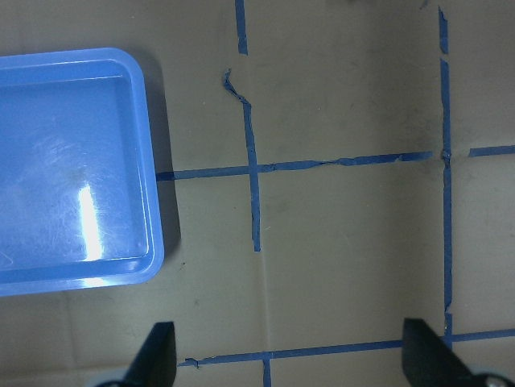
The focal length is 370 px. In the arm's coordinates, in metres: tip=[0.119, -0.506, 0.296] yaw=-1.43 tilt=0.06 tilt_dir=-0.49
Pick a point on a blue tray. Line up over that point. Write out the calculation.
Blue tray: at (81, 222)
Going straight down, the gripper lands at: (262, 229)
Offset right in the picture ≈ -0.216 m
Offset up in the picture ≈ 0.015 m
Picture right, in the arm's axes = (cos(yaw), sin(yaw)) = (cos(-1.43), sin(-1.43)) = (0.140, -0.990)
Picture up, in the arm's axes = (-sin(yaw), cos(yaw)) = (0.990, 0.140)
Move = offset right × picture right + offset up × picture up = -0.216 × (0.140, -0.990) + 0.015 × (0.990, 0.140) = (-0.015, 0.216) m
Target = tip + move = (0.119, -0.506) + (-0.015, 0.216) = (0.104, -0.290) m
Distance to move = √((-0.015)² + 0.216²) = 0.217 m
Lined up to begin with (within 0.02 m)? 0.217 ≥ 0.02, so no
